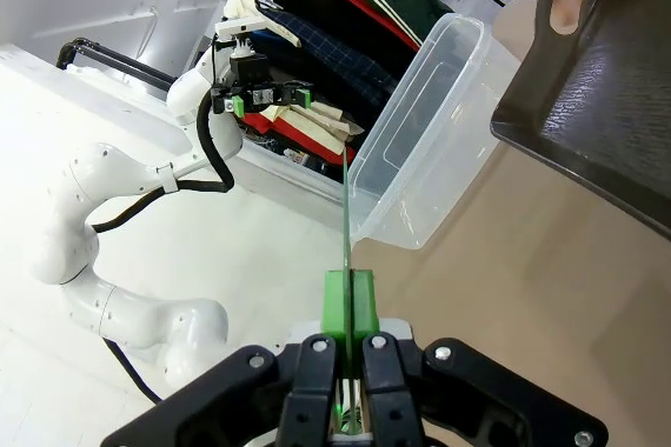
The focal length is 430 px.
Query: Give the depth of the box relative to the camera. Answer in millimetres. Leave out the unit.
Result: 481
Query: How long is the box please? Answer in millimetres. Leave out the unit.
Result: 291
